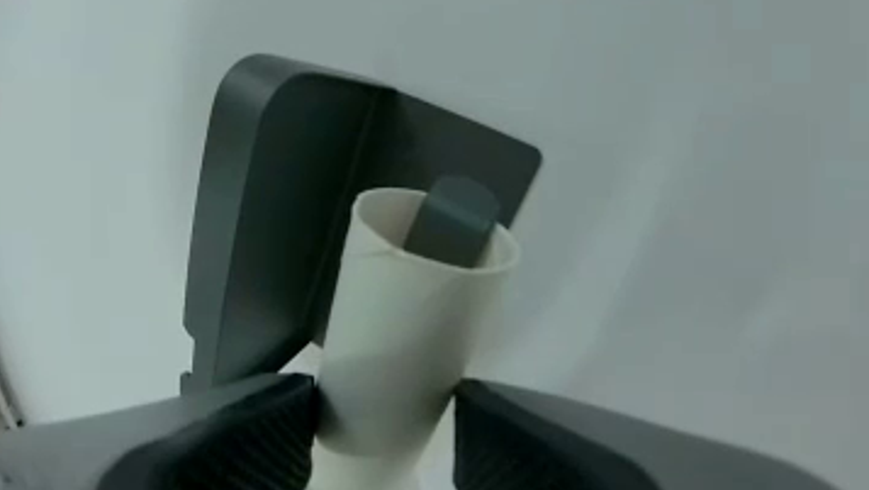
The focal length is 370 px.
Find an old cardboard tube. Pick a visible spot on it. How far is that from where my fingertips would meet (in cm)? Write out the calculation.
Where the fingertips would meet: at (365, 371), depth ≈ 10.7 cm
Old cardboard tube: at (422, 308), depth ≈ 7.9 cm
Ahead = object depth - fingertip depth = 7.9 - 10.7 = -2.8 cm
Right of the fingertips ≈ 1.5 cm
Down from the fingertips ≈ -2.9 cm
Straight-line distance = √(ahead² + right² + down²) = √((-2.8)² + 1.5² + (-2.9)²) = 4.3 cm
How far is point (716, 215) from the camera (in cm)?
14.3
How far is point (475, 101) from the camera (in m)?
0.180
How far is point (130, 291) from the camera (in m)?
0.346
